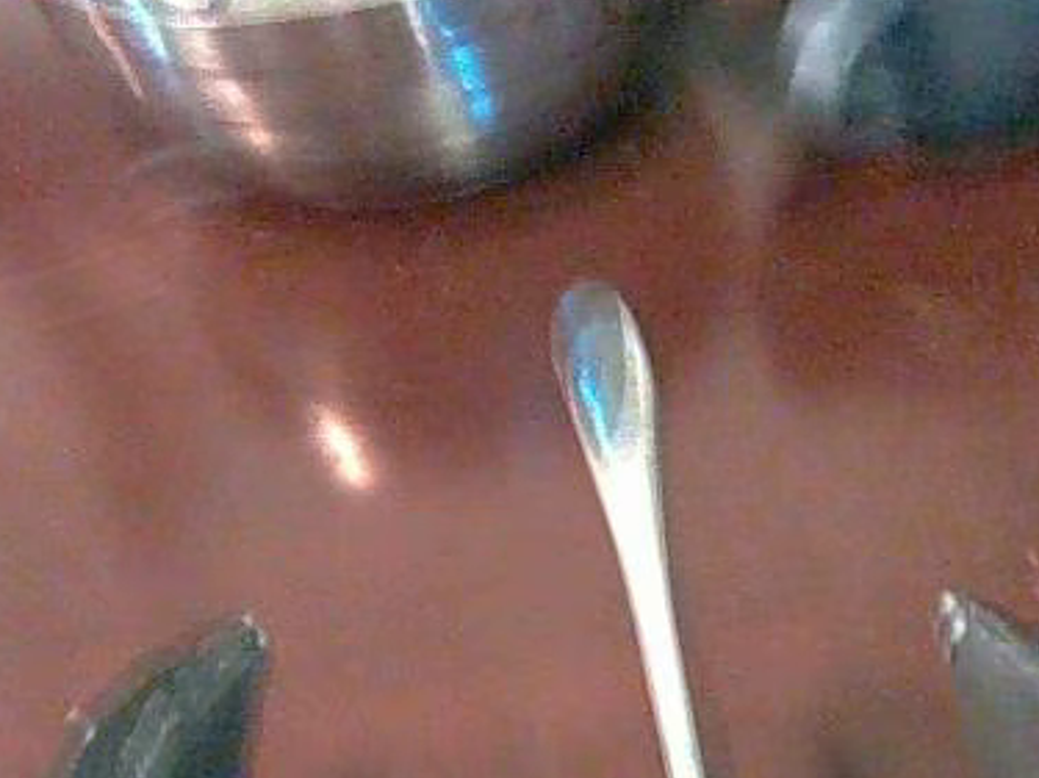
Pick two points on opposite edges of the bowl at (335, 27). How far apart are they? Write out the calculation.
Real span ≈ 13.1 cm
Edge pixels: (56, 27), (674, 27)
Span in the image = 674 - 56 = 618 px
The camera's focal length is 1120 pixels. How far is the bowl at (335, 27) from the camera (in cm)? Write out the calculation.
Depth = focal length * real span / span in the image = 1120 * 13.1 / 618 = 23.7 cm
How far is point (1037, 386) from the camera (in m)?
0.203
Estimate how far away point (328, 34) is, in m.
0.207
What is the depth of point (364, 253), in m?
0.255
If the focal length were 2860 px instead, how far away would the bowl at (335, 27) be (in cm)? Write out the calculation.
Depth = focal length * real span / span in the image = 2860 * 13.1 / 618 = 60.6 cm
